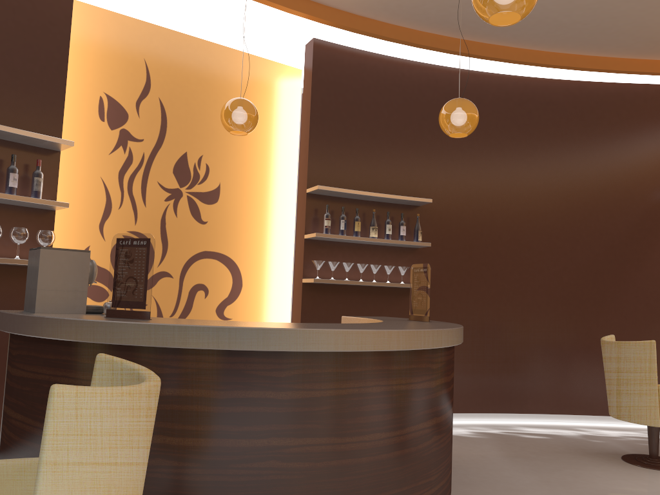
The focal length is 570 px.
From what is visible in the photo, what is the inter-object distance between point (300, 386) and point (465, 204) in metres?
4.08

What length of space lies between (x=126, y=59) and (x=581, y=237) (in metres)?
5.05

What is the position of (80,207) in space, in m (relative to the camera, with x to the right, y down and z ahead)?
(-2.20, -0.35, 5.06)

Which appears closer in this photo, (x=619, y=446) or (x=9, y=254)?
(x=9, y=254)

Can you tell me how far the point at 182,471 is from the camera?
7.99 feet

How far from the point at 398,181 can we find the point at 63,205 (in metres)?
3.25

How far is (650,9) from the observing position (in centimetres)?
525

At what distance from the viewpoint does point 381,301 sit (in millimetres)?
5790

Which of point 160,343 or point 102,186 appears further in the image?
point 102,186

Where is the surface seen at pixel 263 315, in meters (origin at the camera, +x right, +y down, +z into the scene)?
(-0.71, 0.72, 6.04)

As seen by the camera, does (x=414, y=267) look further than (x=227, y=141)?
No

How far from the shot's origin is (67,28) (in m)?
4.33

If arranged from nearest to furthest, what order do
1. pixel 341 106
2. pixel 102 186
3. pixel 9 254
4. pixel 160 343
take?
1. pixel 160 343
2. pixel 9 254
3. pixel 102 186
4. pixel 341 106

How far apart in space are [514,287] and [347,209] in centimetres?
205

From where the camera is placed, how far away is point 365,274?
5.74 meters

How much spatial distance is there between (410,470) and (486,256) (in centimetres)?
367

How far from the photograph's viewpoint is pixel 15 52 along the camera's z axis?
4052 millimetres

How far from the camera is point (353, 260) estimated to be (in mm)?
5701

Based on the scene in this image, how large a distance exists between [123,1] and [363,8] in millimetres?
2233

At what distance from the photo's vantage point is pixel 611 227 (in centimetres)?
632

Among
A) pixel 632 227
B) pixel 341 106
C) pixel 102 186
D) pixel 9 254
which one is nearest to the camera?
pixel 9 254

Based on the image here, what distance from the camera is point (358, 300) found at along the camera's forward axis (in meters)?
5.69

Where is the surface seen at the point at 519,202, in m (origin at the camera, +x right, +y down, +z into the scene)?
(2.08, -0.50, 6.27)
